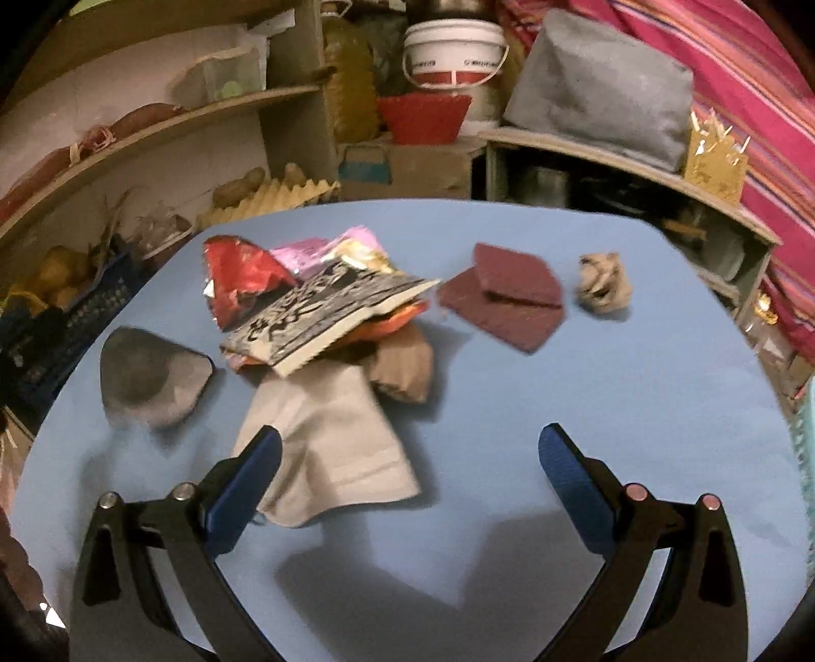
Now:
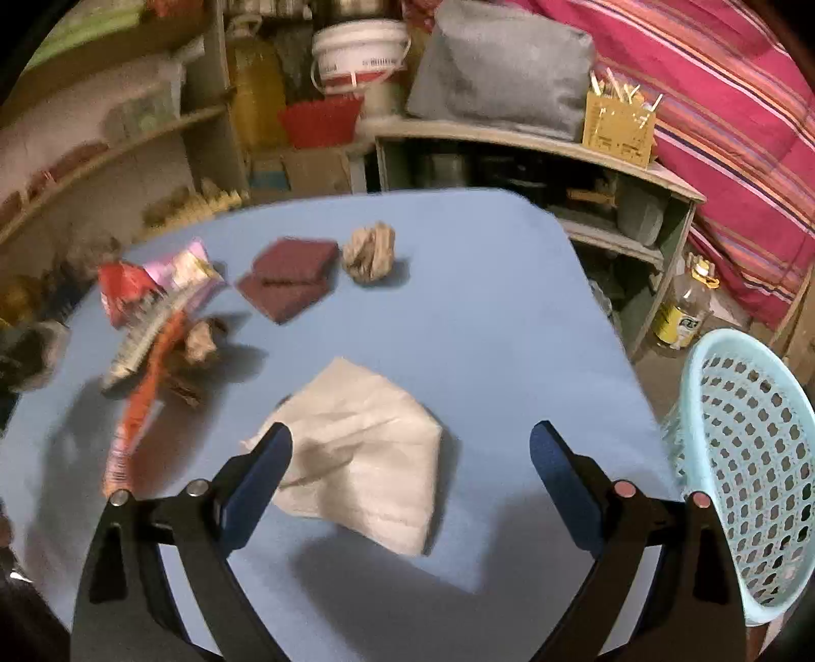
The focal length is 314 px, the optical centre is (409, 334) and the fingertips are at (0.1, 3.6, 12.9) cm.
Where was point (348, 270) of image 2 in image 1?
[579, 297]
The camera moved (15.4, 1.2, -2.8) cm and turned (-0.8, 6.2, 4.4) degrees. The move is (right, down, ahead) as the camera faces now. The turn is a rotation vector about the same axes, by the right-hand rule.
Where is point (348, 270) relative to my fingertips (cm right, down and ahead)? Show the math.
Match in image 1: (579, 297)
Lens distortion: too large to triangulate
Depth by eye ≈ 24.2 cm
Right of the camera ≈ -4.8 cm
Down from the camera ≈ -5.1 cm
From the fingertips = (right, down, depth) - fingertips = (-4.8, -5.1, 24.2) - (0.1, 3.6, 12.9) = (-4.9, -8.7, 11.3) cm
Between the fingers? no
